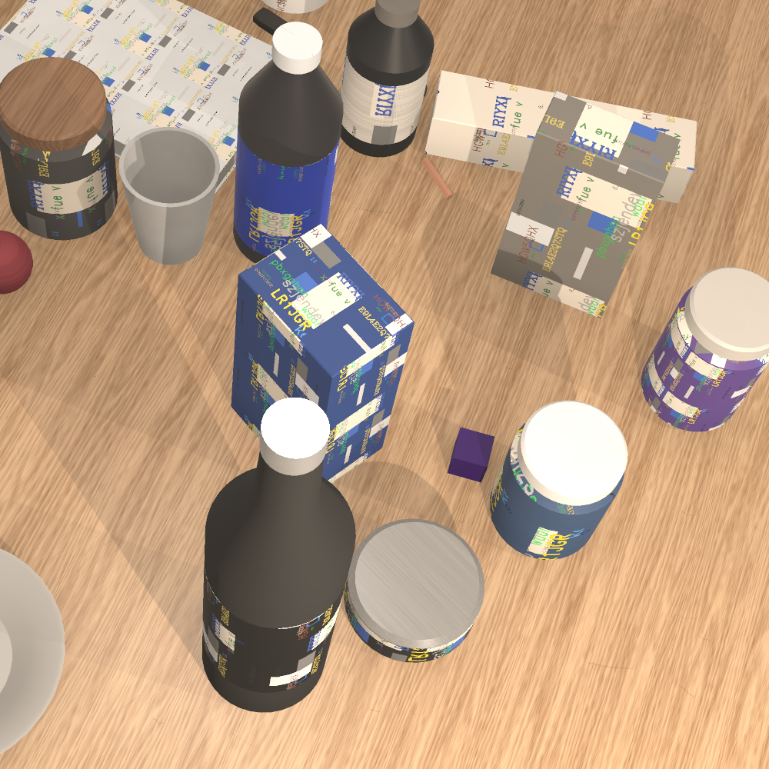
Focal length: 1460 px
### Does the bottle seen at (275,566) fall at a range of less than 39 cm from the camera?
no

### Estimate how far the jar seen at (710,351) lies from the box seen at (320,344) in the physical scene. Use a full sentence.
Between the box seen at (320,344) and the jar seen at (710,351), the distance is 26.4 cm.

### What depth would a depth sensor at the camera report for the box seen at (320,344)? Use a full sentence.
In this image, the depth of the box seen at (320,344) is roughly 81.7 cm.

### The bottle seen at (275,566) and the surface at (501,634): distance? Use a full sentence.
Going straight from the bottle seen at (275,566) to the surface at (501,634) covers 26.2 cm.

